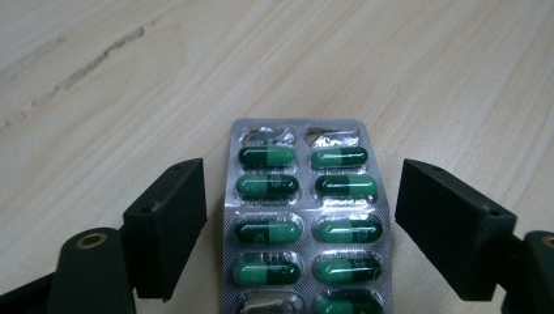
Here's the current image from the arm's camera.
**Depth-wise, which is further back, point (20, 18) or point (404, 199)?**
point (20, 18)

**Find the depth of point (460, 209). In m, please.**
0.068 m

**Work out which of point (315, 283) and point (510, 267) is closer to the camera.**
point (510, 267)

**What is the depth value of point (205, 102)? In m, please.**
0.127 m

**Camera-to-point (18, 64) range? In m, please.**
0.131 m

**I need the actual distance from point (18, 64) to point (510, 267), not the on-screen one. In m, please.**
0.196 m

